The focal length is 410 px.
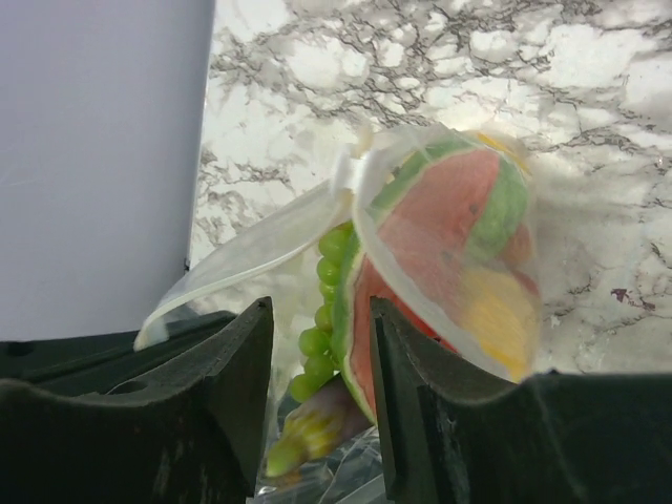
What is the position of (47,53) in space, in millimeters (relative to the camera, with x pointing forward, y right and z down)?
(462, -331, -229)

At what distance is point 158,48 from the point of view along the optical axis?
546 mm

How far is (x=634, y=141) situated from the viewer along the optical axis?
262 millimetres

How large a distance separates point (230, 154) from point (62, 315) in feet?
1.036

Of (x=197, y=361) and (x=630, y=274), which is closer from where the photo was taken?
(x=197, y=361)

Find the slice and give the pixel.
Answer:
(441,236)

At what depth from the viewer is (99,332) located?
1.954 ft

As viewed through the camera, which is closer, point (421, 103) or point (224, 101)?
point (421, 103)

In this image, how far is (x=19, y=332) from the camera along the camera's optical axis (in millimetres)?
517

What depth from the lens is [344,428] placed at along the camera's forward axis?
0.649ft

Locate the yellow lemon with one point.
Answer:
(499, 316)

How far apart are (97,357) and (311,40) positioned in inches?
15.26

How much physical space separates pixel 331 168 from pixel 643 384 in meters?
0.405

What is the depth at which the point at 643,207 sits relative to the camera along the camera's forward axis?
0.261 m

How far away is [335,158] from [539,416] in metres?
0.403

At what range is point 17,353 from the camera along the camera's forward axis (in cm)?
14.8

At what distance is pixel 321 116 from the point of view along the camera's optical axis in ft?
1.404

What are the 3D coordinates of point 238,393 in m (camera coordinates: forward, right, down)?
(0.098, -0.024, 0.033)

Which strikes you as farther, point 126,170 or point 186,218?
point 186,218
